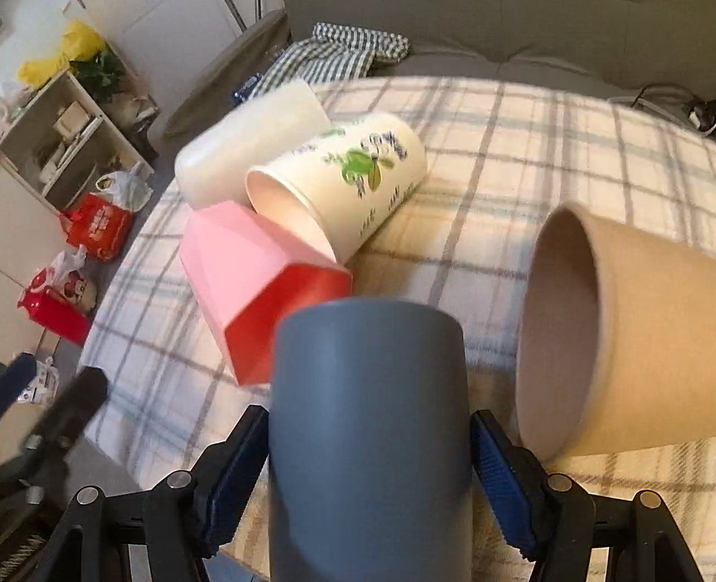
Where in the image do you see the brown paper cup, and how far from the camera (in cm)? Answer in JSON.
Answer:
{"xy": [654, 339], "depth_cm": 6.3}

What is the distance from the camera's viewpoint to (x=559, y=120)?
0.702 feet

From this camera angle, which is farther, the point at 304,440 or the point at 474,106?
the point at 474,106

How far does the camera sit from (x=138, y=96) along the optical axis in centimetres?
142.3

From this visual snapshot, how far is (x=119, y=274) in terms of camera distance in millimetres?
266

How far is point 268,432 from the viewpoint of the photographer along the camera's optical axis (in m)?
0.099

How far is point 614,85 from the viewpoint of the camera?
20.23 inches

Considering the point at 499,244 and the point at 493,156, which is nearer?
the point at 499,244

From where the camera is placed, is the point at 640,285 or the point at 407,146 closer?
the point at 640,285

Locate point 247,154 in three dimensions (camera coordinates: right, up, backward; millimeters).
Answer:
(-67, 83, -188)

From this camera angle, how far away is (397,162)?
16.6 centimetres

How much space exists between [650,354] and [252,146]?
212 mm

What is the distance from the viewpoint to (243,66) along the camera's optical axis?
748 millimetres

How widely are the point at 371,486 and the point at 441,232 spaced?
0.148m

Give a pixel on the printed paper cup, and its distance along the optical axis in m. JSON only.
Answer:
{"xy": [348, 177], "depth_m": 0.150}

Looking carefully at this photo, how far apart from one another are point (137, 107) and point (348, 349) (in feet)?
7.065

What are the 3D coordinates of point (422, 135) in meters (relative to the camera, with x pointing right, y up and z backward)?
(0.047, 0.118, -0.236)

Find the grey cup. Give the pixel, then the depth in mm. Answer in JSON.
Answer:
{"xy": [371, 450], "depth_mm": 78}

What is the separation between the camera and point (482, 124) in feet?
0.748

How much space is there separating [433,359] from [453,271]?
0.302ft
